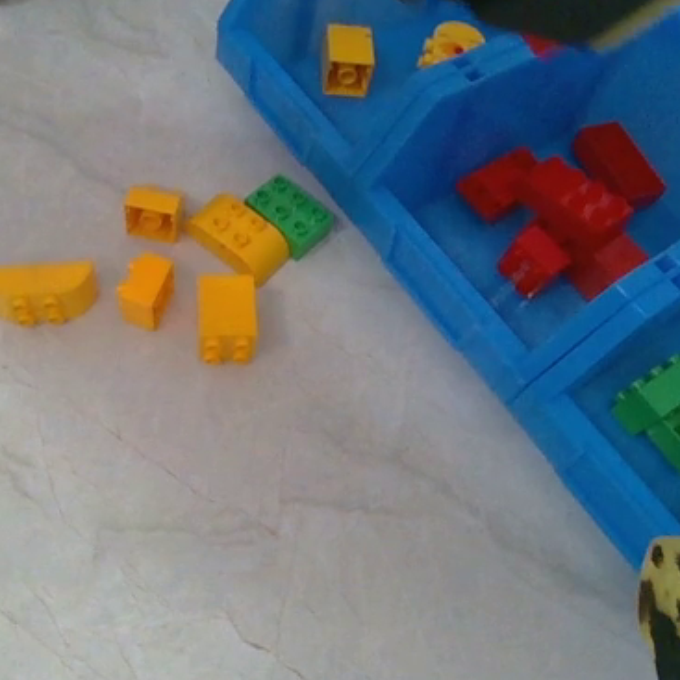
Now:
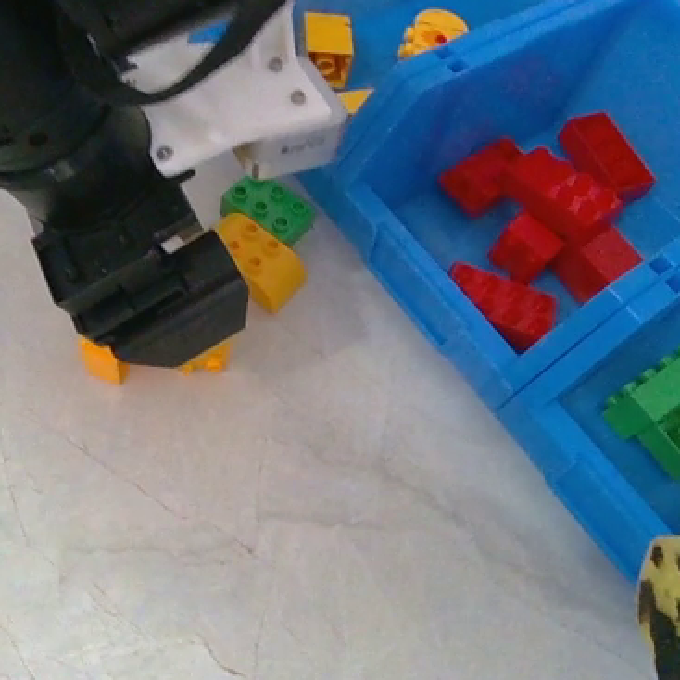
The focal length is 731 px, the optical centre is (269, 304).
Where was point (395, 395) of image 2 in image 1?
[412, 389]
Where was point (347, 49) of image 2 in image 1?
[368, 59]
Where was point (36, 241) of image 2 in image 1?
moved
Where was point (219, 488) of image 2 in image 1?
[244, 473]
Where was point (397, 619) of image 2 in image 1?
[412, 600]
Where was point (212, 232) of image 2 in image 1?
moved
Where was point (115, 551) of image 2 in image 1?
[146, 530]
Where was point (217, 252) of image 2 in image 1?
moved
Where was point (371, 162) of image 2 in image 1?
[391, 166]
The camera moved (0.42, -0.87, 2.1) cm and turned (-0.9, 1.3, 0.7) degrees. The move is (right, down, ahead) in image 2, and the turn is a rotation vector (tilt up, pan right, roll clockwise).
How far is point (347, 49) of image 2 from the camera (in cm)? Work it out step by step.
Match in image 1: (368, 59)
Lens distortion: small
Without the rotation = (368, 59) rotated by (0.9, -1.3, -0.7) degrees = (349, 46)
Disparity in y = 46 − 49 = -3 px, too small to triangulate
Depth ≈ 48.7 cm
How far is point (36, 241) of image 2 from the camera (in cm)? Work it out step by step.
Match in image 1: it moved, so can't triangulate
Depth ≈ 27.8 cm
